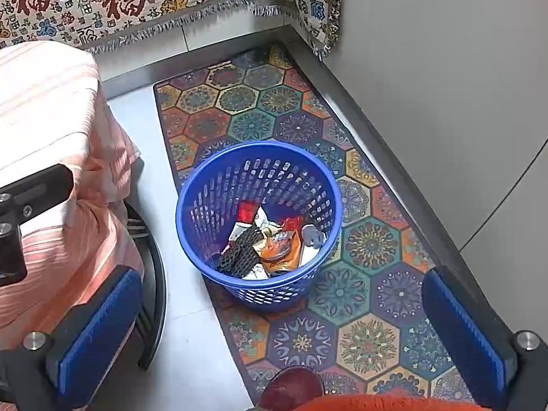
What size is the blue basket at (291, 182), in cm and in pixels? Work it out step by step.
Real span ≈ 25.6 cm
Edge pixels: (219, 284), (298, 147)
Span in pixels = √((298 - 219)² + (284 - 147)²) = 158 px
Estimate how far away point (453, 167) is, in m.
0.548
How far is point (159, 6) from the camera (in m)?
0.861
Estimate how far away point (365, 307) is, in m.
0.647
